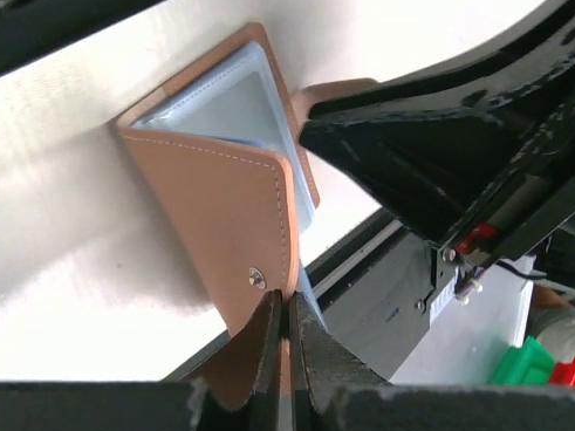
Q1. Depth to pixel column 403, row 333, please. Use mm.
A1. 401 millimetres

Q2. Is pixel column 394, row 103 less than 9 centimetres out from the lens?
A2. no

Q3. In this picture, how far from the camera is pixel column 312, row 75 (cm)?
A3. 24 centimetres

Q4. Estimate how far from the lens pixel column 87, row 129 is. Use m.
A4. 0.16 metres

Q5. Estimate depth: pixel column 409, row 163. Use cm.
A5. 19 centimetres

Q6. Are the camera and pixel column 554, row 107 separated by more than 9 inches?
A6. no

